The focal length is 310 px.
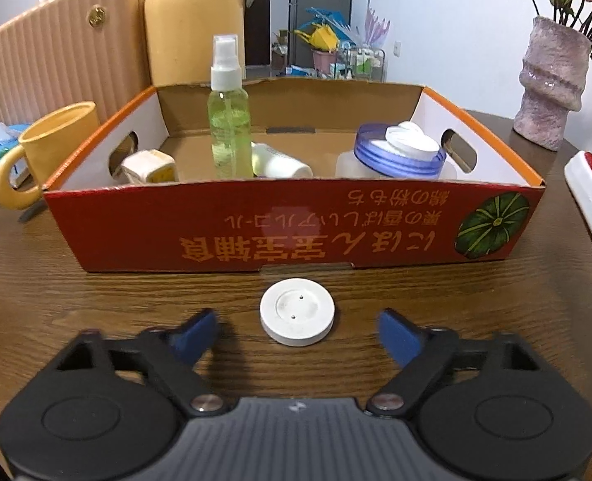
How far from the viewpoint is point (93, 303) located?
0.555 feet

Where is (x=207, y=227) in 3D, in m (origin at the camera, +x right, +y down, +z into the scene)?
(-0.047, -0.007, 0.162)

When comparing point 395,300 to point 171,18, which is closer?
point 395,300

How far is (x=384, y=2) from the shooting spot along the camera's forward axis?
1517 mm

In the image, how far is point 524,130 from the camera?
16.99 inches

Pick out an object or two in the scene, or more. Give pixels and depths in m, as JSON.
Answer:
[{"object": "white disc", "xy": [298, 318], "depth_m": 0.160}, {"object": "spray bottle", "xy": [228, 116], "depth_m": 0.209}, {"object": "cardboard box", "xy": [291, 224], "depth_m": 0.165}, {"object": "desk", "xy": [71, 300], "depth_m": 0.169}]

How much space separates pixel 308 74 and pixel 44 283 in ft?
9.023

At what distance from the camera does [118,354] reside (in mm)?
81

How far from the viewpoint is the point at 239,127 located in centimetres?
21.7

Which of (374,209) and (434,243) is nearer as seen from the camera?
(374,209)

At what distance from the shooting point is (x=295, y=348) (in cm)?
15.7

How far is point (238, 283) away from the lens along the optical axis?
0.187 m

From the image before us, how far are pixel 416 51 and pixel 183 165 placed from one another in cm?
149.7

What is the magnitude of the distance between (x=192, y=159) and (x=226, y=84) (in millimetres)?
129

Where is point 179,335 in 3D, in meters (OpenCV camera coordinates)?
(-0.043, 0.035, 0.106)

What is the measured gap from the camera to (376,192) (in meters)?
0.152

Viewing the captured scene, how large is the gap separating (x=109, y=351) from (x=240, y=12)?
1.392 feet

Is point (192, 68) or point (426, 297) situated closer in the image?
point (426, 297)
